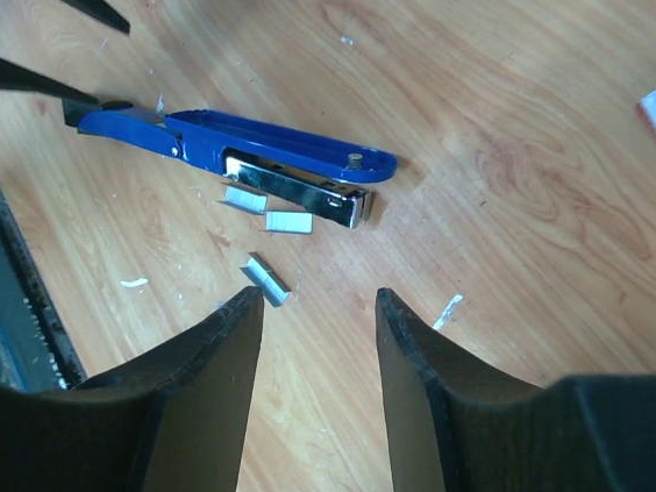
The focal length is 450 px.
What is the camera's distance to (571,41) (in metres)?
0.188

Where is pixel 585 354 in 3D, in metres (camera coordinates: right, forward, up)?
(0.110, 0.190, -0.046)

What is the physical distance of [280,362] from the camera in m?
0.281

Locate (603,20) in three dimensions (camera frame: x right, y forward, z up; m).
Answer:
(0.114, 0.181, 0.093)

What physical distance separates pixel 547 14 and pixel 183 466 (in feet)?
0.711

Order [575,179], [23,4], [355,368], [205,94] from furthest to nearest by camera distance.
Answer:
[23,4], [205,94], [355,368], [575,179]

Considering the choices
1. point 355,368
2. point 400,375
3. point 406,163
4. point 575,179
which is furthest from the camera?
point 355,368

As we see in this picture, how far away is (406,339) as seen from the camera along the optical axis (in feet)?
0.327

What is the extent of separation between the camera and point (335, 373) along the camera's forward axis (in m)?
0.260

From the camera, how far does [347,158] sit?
0.223 meters

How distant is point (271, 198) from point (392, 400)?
0.190 meters

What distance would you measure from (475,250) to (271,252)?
0.125 metres

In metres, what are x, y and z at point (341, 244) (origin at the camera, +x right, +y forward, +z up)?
(0.008, 0.254, 0.001)

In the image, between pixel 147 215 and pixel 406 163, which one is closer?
pixel 406 163

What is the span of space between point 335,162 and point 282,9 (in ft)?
0.389

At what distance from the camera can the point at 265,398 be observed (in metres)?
0.289

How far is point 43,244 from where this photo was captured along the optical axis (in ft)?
1.426

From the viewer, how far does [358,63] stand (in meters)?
0.244

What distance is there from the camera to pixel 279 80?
27.3 centimetres

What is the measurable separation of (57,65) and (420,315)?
0.397 meters

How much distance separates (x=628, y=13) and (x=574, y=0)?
22mm

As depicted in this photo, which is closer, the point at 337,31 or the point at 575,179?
the point at 575,179

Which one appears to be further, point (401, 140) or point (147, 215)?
point (147, 215)
